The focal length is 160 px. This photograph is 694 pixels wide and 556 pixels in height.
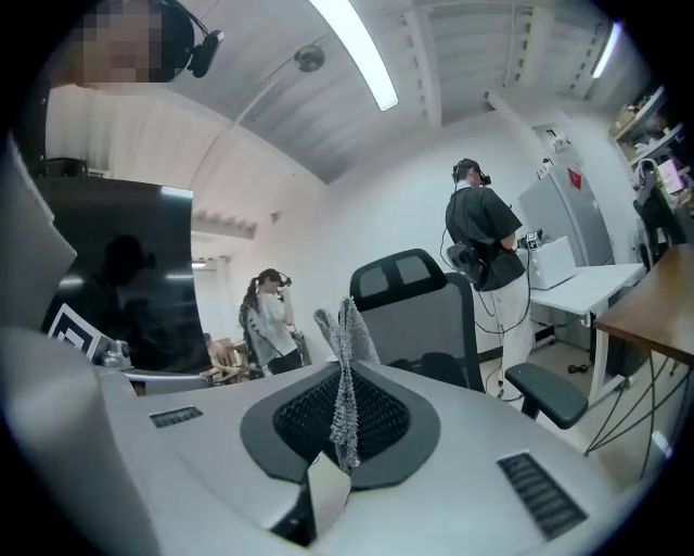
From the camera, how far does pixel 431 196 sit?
6.752 feet

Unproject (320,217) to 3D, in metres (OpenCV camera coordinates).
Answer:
(-0.492, -1.091, 2.934)

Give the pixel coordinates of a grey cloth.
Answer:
(344,376)

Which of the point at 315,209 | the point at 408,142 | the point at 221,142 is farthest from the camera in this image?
the point at 315,209

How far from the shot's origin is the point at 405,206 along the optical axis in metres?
2.242

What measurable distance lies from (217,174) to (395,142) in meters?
2.940

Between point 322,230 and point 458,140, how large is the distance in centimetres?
269.7

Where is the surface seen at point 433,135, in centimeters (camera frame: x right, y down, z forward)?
(135.5, -222.0, 193.3)

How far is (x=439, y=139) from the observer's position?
189.5 cm

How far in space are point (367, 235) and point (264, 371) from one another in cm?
226.1

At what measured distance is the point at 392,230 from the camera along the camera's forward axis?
2.352 metres

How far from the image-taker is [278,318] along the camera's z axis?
4.780 ft

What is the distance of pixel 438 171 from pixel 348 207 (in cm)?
152.3

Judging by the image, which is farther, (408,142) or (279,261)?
(279,261)

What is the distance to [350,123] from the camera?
187.5 cm

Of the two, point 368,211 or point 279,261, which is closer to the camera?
point 368,211

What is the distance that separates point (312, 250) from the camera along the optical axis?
3027 mm

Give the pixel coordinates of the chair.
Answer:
(418, 316)

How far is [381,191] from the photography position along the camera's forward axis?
7.854ft
